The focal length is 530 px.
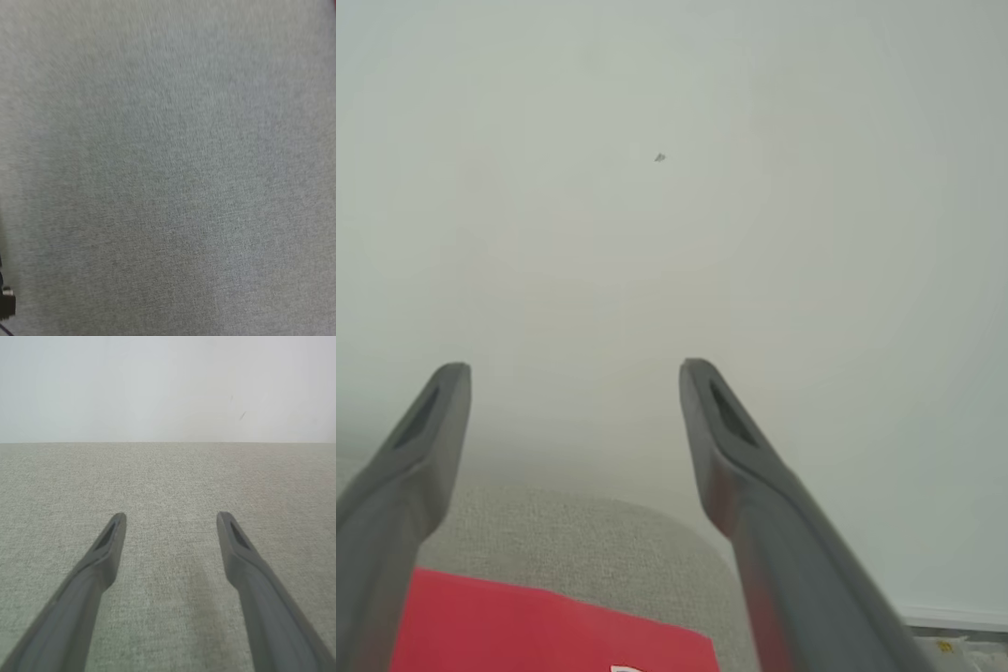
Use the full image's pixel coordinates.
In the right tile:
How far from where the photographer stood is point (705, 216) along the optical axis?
38.8 cm

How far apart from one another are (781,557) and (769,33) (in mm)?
347

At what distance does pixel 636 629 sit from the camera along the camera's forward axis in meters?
0.257

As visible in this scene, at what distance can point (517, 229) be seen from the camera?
360mm

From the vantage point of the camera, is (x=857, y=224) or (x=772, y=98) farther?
(x=857, y=224)

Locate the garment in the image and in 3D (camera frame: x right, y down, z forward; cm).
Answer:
[539,649], at (-5.8, 13.8, 21.8)

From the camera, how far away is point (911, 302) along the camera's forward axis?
0.463 metres

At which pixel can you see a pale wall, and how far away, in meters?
(594,151), 0.348 meters

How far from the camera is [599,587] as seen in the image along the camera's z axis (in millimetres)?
300

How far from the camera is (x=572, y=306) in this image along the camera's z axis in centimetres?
39.7

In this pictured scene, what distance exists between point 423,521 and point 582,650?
7.28 inches

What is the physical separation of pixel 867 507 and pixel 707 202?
0.385 meters

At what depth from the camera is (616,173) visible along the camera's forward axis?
358 mm

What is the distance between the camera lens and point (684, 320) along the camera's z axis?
42.6 cm

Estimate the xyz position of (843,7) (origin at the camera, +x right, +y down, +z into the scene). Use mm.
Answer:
(103, -200, 344)

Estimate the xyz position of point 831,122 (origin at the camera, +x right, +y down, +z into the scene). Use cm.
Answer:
(10.5, -14.3, 37.6)

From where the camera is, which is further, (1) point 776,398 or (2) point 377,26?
(1) point 776,398

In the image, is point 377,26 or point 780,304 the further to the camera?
point 780,304

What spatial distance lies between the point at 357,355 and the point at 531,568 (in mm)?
220
